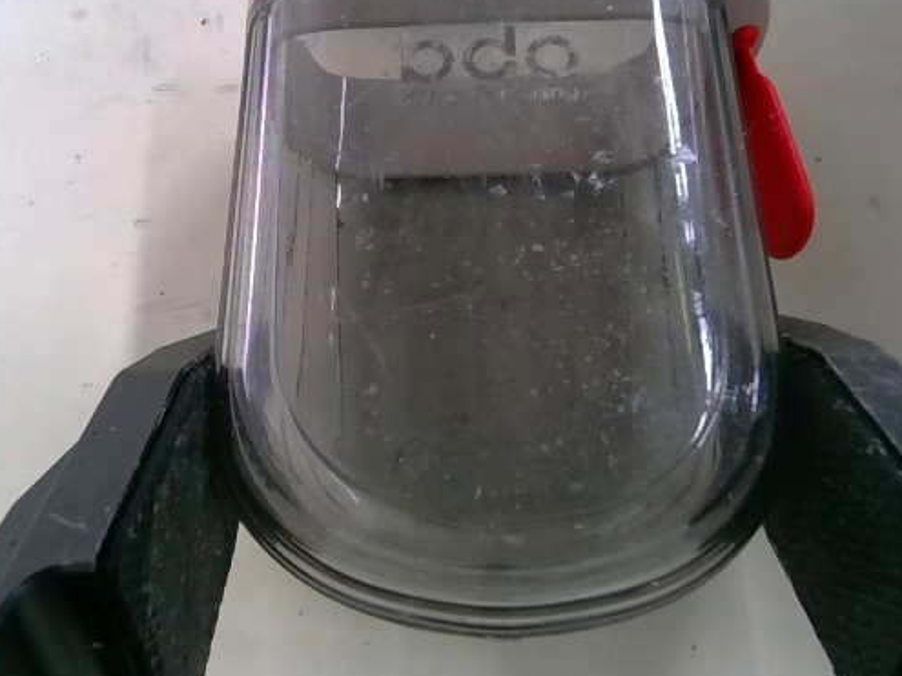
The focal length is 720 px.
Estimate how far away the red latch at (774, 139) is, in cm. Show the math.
Actual size ~ 3.3 cm
Opposite edges: (756, 28), (794, 256)
Apparent size = sqrt((794 - 756)**2 + (256 - 28)**2) = 231 px
Depth = focal length * actual size / apparent size = 720 * 3.3 / 231 = 10.3 cm
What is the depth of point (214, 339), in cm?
9.0
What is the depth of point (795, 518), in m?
0.081
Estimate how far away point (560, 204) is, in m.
0.085
